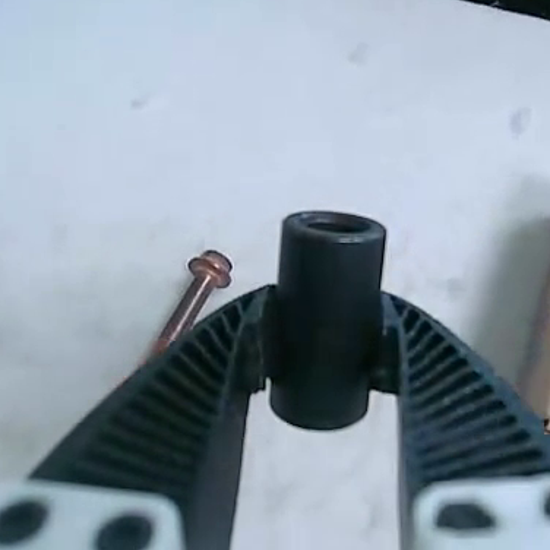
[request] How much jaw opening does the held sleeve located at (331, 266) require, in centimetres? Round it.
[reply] Maybe 2 cm.
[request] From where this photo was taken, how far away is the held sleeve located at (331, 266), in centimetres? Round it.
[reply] Close to 12 cm.
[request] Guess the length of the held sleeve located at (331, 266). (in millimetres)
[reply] Approximately 42 mm.
